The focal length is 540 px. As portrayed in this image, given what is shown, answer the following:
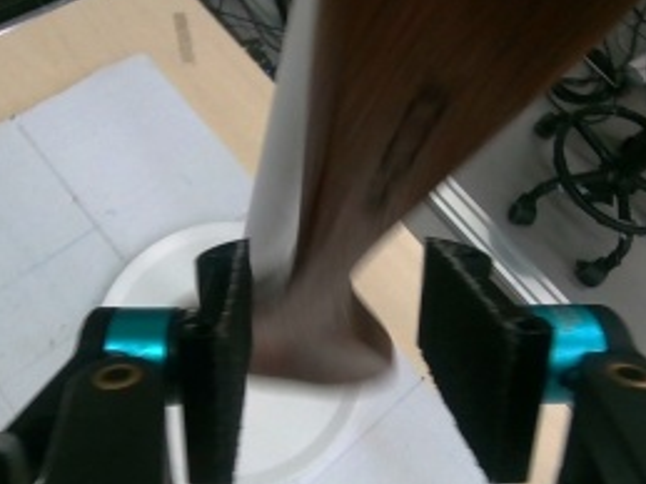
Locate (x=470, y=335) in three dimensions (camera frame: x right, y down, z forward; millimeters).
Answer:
(24, 16, 92)

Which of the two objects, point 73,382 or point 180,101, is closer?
point 73,382

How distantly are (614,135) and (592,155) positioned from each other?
7.8 cm

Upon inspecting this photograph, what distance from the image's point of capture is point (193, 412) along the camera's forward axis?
0.080 meters

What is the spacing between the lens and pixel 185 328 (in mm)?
80

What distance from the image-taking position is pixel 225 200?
46.2 centimetres

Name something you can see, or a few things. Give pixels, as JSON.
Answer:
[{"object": "pole", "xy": [290, 125]}]

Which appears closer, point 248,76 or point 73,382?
point 73,382

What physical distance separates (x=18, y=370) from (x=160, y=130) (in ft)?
0.756

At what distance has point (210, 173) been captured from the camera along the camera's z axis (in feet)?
1.543

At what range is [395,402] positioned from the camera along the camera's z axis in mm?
426

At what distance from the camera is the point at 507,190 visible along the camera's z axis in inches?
51.92

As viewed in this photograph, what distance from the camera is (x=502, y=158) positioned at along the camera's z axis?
1.352 meters

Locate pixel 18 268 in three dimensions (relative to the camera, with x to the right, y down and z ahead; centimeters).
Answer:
(-23.8, 2.0, 40.5)

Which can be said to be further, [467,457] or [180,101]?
[180,101]

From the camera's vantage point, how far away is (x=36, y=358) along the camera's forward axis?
15.09 inches

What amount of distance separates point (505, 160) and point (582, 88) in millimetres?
328

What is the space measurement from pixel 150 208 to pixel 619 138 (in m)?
1.314
